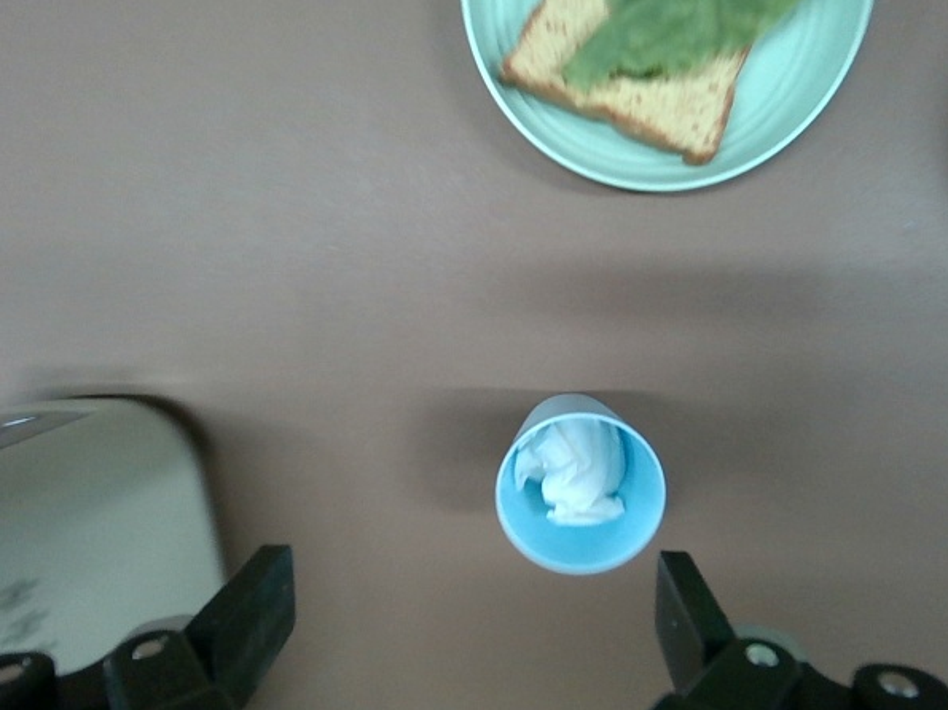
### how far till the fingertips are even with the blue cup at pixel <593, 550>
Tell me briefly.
13.4 centimetres in the pointing direction.

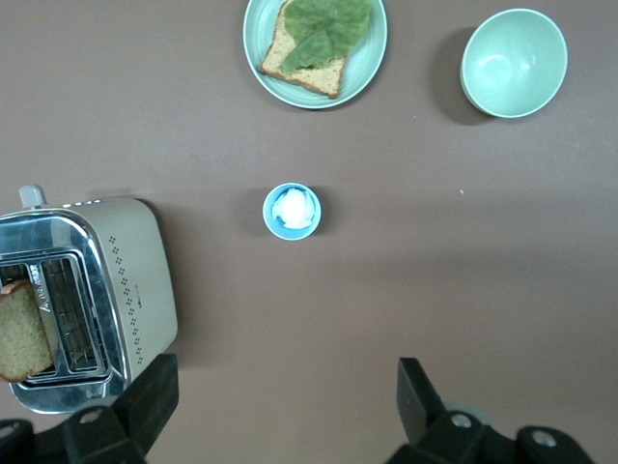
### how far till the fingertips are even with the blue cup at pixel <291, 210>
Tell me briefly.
38.1 centimetres in the pointing direction.

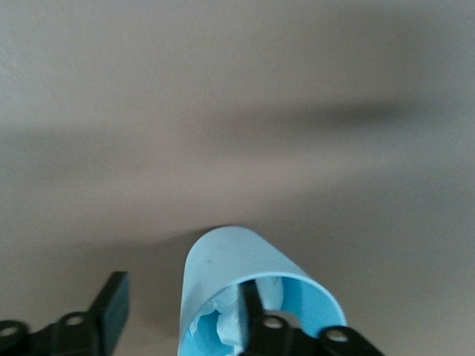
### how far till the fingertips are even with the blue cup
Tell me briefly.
0.8 centimetres in the pointing direction.

